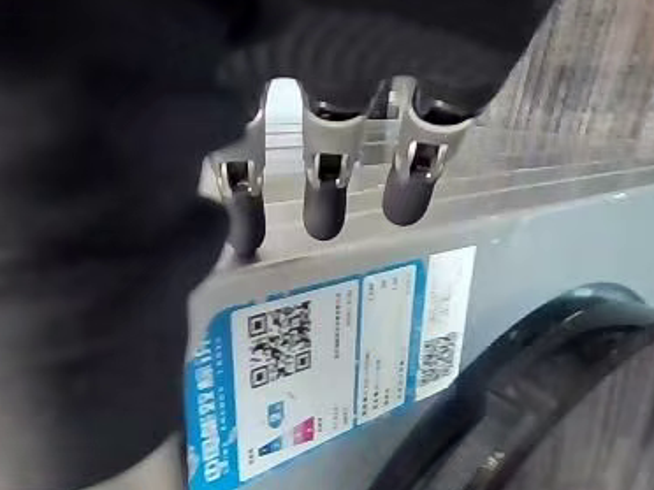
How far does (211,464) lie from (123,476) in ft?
0.36

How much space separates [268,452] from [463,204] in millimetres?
133

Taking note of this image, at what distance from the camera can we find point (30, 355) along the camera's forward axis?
0.171 feet

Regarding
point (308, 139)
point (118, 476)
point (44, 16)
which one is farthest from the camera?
point (308, 139)

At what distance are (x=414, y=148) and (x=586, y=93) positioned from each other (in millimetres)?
632

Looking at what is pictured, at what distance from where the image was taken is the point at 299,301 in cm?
17.2

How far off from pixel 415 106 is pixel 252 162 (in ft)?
0.15

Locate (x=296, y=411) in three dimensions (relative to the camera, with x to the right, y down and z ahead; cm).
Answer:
(-1.1, 5.8, 18.1)

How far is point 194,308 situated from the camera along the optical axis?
5.77 inches

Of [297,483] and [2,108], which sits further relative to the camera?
[297,483]

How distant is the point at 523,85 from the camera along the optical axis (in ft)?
2.44

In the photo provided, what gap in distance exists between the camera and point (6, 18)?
0.04 meters

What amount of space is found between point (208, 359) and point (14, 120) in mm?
120

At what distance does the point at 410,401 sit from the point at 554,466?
0.10 meters

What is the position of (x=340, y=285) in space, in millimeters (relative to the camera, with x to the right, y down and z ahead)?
(4, 14, 181)

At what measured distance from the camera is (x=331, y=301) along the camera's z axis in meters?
0.18

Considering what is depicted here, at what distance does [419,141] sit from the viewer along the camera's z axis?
0.475 feet

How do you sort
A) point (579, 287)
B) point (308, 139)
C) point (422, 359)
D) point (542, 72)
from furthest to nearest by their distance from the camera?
point (542, 72), point (579, 287), point (422, 359), point (308, 139)

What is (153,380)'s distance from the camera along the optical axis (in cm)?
6.1

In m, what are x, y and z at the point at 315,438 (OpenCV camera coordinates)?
(-0.004, 0.071, 0.190)

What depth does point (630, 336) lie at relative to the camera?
29.1 cm

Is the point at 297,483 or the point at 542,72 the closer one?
the point at 297,483

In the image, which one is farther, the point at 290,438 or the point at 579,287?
the point at 579,287
